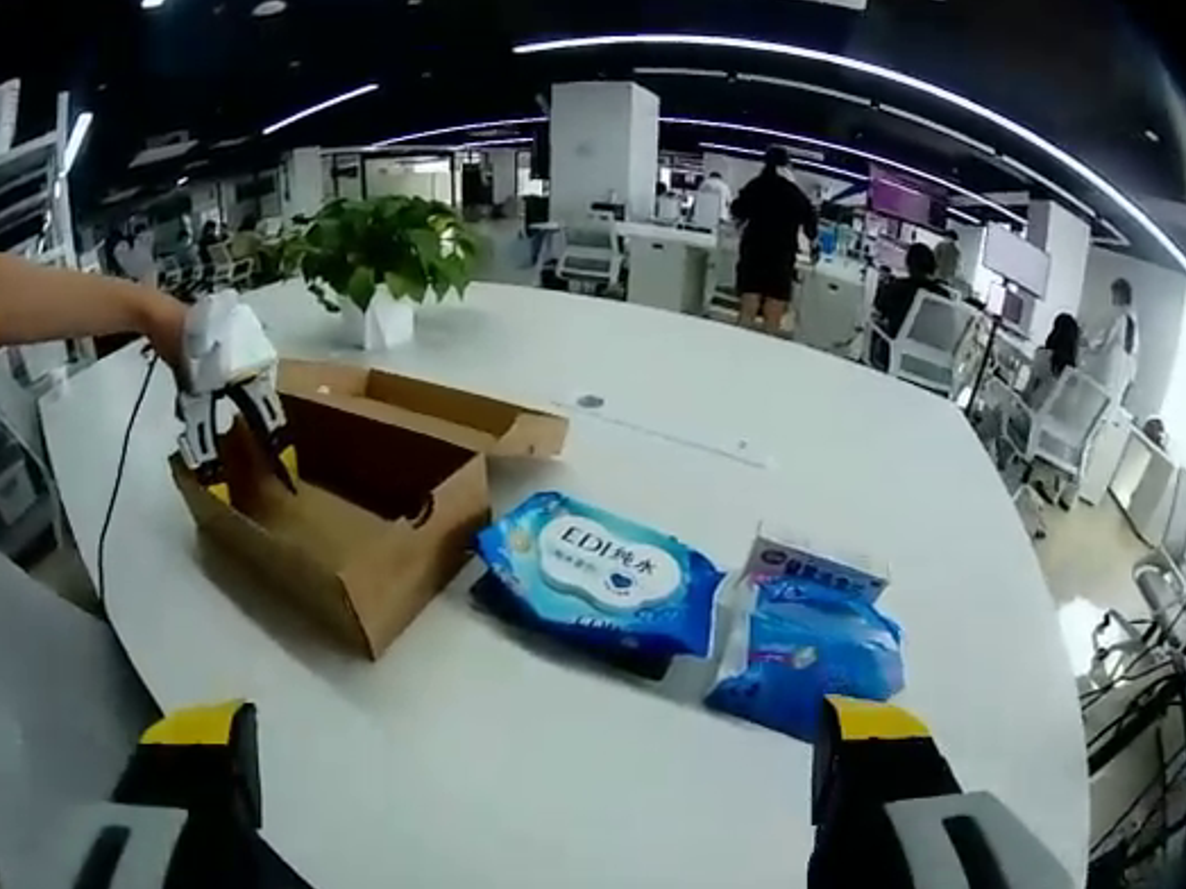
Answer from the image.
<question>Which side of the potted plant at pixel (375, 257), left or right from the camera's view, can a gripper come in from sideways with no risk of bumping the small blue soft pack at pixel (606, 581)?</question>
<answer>Left.</answer>
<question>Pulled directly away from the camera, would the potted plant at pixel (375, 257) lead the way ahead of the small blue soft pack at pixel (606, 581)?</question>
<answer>Yes.</answer>
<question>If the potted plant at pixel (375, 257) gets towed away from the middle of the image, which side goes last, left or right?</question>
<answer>Right.</answer>
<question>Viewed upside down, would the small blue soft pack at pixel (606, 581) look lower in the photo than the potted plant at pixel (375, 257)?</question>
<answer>No.</answer>
